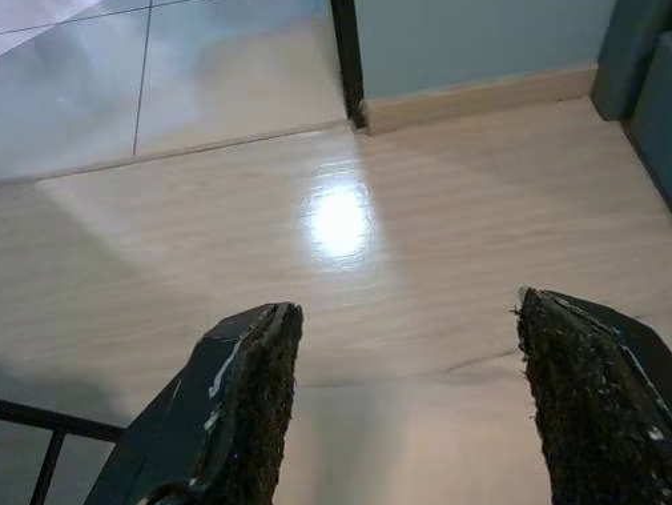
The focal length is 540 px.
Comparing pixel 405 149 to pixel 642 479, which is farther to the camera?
pixel 405 149

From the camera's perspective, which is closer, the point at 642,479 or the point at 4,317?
the point at 642,479

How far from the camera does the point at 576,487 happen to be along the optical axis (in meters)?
0.08

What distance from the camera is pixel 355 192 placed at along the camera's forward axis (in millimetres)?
1000

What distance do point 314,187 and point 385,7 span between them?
335 millimetres

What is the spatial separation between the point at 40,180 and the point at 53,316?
1.188ft

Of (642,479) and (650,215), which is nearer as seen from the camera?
(642,479)

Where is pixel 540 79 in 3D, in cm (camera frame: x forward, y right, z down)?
(99.7, 38.5, -32.4)

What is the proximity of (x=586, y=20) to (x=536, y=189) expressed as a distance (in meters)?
0.30

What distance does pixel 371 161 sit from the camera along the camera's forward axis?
40.50 inches

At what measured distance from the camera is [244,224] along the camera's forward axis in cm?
100.9

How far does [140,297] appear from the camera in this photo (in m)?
0.96

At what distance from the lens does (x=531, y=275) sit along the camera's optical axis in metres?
0.85

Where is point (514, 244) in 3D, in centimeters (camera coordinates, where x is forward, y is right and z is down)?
(88.6, 29.8, -1.3)

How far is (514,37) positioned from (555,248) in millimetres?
375

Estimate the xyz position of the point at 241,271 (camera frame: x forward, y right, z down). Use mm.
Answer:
(954, -164, 33)

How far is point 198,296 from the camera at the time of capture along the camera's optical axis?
942mm

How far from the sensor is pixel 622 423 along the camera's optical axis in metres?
0.07

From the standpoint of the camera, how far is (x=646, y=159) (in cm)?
92.4

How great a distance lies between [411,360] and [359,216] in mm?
283

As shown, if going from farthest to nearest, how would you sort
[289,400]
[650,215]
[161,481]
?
[650,215]
[289,400]
[161,481]

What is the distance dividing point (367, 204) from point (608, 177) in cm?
42.4

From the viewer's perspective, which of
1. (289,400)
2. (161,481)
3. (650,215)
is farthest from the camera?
(650,215)
